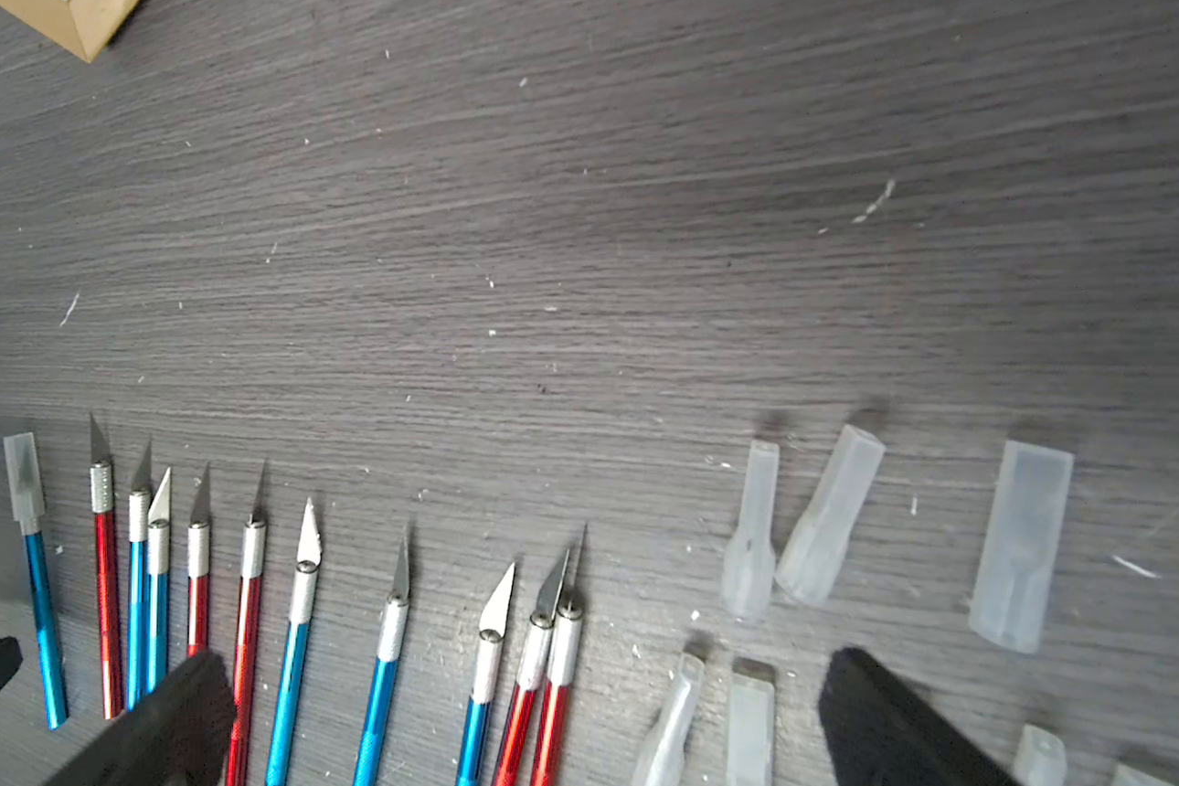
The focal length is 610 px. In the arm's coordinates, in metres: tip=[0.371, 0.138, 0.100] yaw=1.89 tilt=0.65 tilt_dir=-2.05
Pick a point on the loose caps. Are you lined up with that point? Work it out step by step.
Loose caps: pixel (1020, 546)
Going straight down, the gripper lands at: (689, 517)
Error right in the picture ≈ 0.074 m
Error up in the picture ≈ 0.007 m (as if seen from straight overhead; perspective puts the point's pixel below the landing spot)
Picture right, in the arm's axes = (cos(yaw), sin(yaw)) = (cos(1.89), sin(1.89)) = (-0.314, 0.949)
Picture up, in the arm's axes = (-sin(yaw), cos(yaw)) = (-0.949, -0.314)
Move = error right * picture right + error up * picture up = 0.074 * (-0.314, 0.949) + 0.007 * (-0.949, -0.314) = (-0.030, 0.068) m
New position = tip + move = (0.371, 0.138) + (-0.030, 0.068) = (0.341, 0.206) m
Length of the move = sqrt((-0.030)^2 + 0.068^2) = 0.074 m
Lined up (within 0.02 m)? 0.074 >= 0.02, so no
